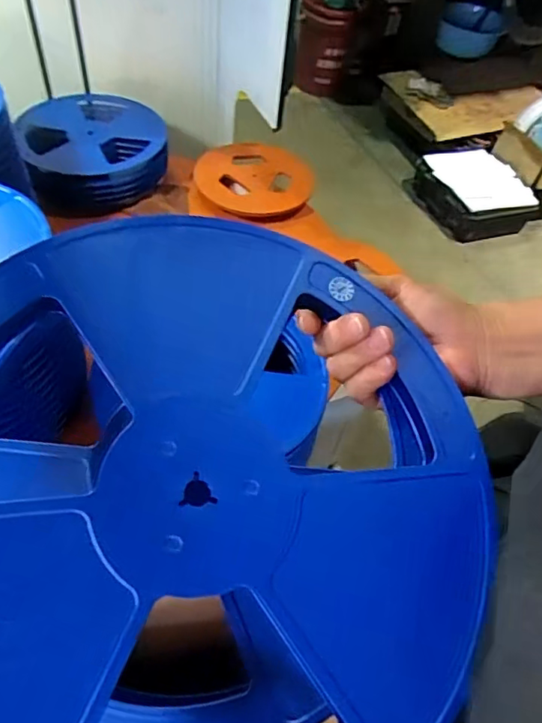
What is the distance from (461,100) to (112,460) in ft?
8.479

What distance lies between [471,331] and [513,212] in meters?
1.925

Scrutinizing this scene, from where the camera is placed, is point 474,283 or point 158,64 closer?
point 158,64

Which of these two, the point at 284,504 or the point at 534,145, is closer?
the point at 284,504

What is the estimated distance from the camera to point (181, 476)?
0.899ft

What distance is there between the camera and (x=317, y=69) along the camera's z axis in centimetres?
258.9

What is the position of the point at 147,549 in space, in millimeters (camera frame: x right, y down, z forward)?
(-60, 91, 258)

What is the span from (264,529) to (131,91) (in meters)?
1.470

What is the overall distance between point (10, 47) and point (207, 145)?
1.825 feet

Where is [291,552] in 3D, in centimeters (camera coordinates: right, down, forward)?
(1.0, 9.7, 27.3)

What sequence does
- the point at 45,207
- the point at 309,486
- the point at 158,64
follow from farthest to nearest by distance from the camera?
the point at 158,64 > the point at 45,207 > the point at 309,486

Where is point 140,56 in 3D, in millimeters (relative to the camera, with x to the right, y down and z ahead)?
(-326, -759, 1371)

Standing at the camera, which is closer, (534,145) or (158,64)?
(158,64)

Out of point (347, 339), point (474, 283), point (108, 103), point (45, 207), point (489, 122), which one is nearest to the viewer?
point (347, 339)

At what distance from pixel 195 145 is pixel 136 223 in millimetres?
1386

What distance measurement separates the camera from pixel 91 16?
1.277m

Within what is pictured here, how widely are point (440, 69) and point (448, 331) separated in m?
2.566

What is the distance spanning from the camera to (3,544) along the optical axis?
0.250 m

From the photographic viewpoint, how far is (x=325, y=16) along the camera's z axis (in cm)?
247.8

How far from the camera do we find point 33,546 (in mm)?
252

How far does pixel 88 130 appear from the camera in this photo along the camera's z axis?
1195 millimetres

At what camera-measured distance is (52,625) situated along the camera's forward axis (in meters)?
0.241

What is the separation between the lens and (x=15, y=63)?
4.004 ft
